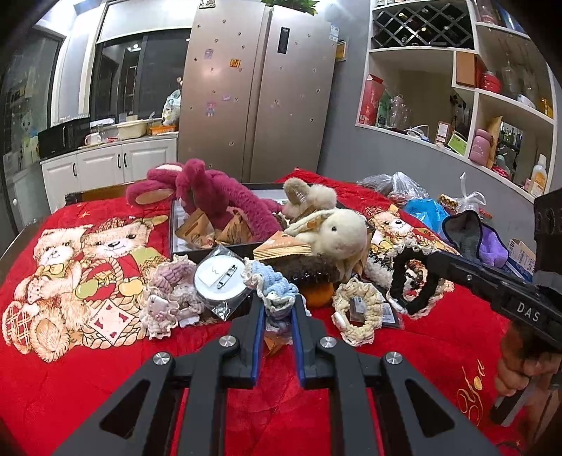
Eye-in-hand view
Give me the direct distance from pixel [367, 107] to pixel [200, 367]. (Unit: centimeters) No need to be exact.
130 cm.
Estimate the camera's range to pixel [264, 139]. (Unit: centimeters) No need to be exact.
118 cm.
Is pixel [367, 107] nearer the camera than pixel [200, 367], or is it the reverse?
Pixel [200, 367].
How far off is pixel [119, 333] from whoever took this picture (centimeters)? No need to be exact.
16 cm.
Can you tell how far pixel [172, 365] is from the camera (centimeters)? No need to be exact.
6 cm.
Length of the straight line joining pixel [427, 164] and pixel [264, 139] (centimeters)? No need to be exact.
90 cm.
What is the distance between the camera and pixel [427, 164] (centimeters)? No need to be exact.
70 cm.
i need the depth for pixel [427, 120]
(Unit: centimeters) No need to be exact.
72 cm.
